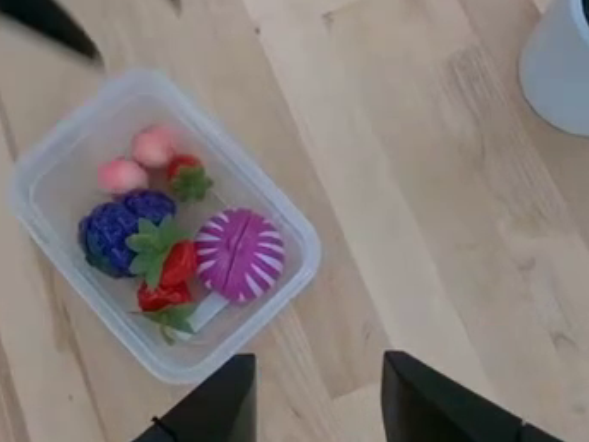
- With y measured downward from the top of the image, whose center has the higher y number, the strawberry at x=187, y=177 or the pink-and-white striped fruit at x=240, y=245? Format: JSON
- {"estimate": "the pink-and-white striped fruit"}
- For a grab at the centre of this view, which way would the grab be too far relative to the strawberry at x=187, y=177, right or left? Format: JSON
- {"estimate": "right"}
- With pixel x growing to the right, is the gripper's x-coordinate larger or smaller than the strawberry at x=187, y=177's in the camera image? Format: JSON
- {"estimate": "larger"}
